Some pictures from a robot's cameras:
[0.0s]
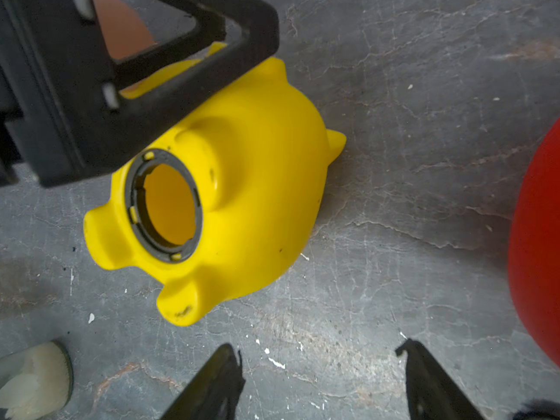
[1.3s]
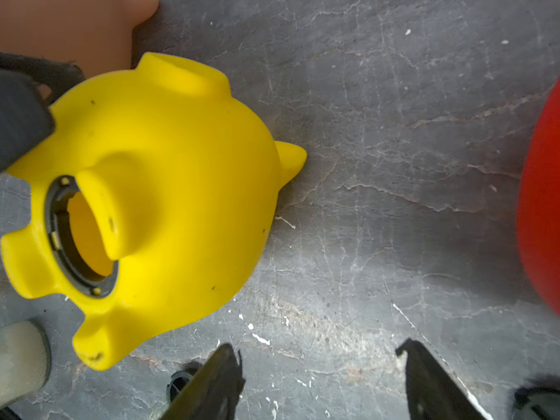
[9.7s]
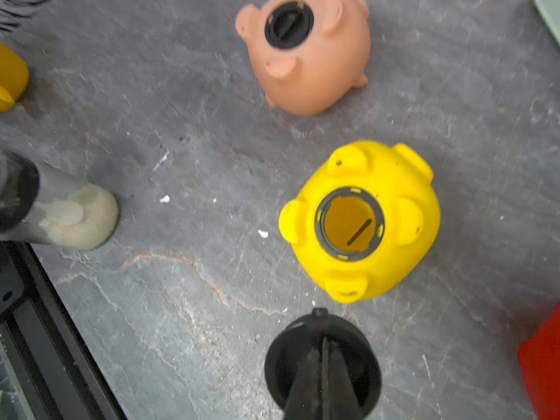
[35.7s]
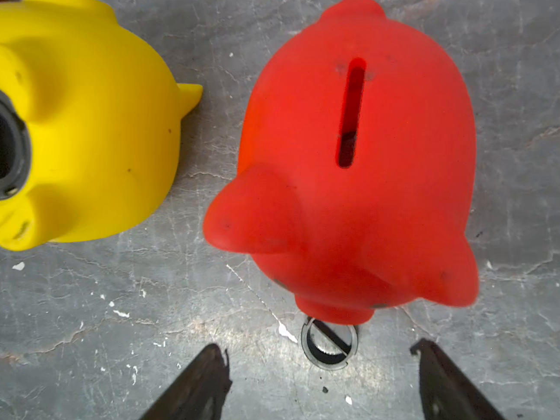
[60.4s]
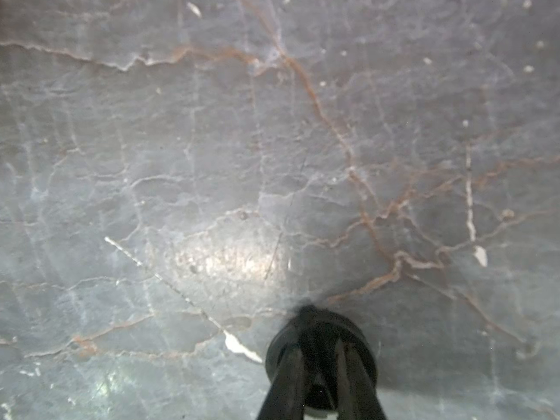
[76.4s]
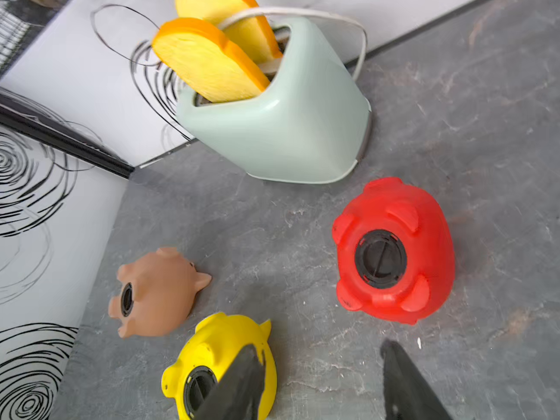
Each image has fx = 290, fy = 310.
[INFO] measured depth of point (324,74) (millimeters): 294
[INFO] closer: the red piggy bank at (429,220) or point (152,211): red piggy bank at (429,220)
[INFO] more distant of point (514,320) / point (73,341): point (73,341)
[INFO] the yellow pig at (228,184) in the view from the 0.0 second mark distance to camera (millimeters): 105
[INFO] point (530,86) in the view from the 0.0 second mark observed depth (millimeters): 132
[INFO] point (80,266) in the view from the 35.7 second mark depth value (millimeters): 246
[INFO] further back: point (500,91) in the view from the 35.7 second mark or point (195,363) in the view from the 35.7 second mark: point (500,91) in the view from the 35.7 second mark
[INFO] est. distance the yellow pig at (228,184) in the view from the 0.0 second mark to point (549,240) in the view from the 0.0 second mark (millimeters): 105
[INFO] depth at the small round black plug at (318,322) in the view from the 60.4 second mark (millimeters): 94
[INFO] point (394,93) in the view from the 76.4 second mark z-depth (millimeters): 382
